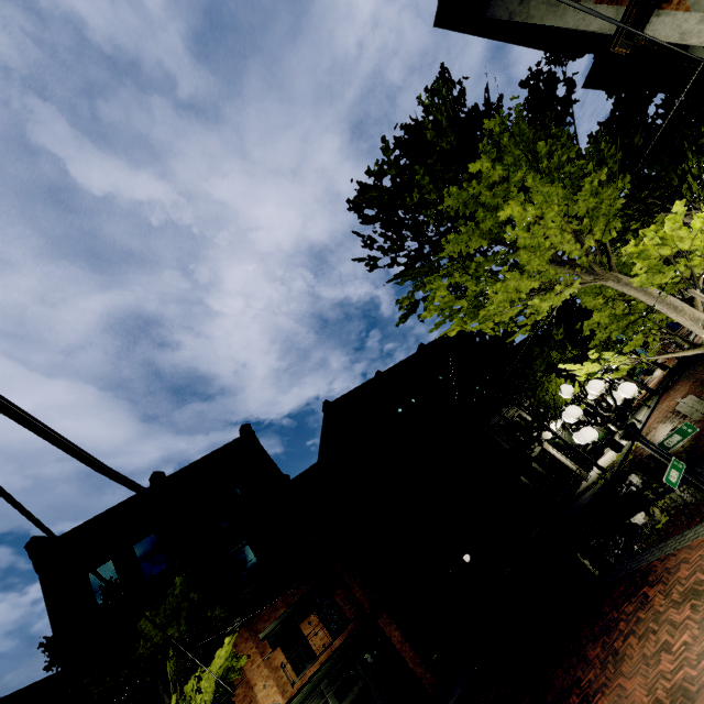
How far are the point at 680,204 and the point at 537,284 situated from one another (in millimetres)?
2208

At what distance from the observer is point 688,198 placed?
11836mm

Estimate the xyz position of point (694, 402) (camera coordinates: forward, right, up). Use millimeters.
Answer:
(6918, 6734, -984)

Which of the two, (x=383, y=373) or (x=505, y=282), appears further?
(x=383, y=373)

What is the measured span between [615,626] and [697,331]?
22.7 ft

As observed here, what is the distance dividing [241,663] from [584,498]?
706 inches

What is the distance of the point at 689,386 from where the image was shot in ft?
60.7

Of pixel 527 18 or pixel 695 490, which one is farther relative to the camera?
pixel 695 490

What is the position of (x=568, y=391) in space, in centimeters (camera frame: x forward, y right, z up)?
(598, 367, -66)

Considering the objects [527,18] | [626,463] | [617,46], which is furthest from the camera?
[626,463]

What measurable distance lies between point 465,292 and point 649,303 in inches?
123

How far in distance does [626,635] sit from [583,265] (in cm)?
775

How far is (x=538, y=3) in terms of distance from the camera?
239 inches

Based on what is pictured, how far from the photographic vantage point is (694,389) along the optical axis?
56.1 feet

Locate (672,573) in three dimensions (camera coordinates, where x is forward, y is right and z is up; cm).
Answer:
(761, 693, -479)

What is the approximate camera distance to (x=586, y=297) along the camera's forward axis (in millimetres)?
7828

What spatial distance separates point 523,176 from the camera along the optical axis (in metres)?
6.25

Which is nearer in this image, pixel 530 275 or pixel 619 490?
pixel 530 275

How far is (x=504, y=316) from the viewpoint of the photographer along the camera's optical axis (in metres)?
8.52

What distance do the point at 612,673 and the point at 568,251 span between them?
8.20m

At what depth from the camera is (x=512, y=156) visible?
610 cm

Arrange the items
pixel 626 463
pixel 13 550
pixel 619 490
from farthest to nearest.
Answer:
pixel 13 550 → pixel 626 463 → pixel 619 490

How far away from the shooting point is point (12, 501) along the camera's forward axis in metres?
1.72
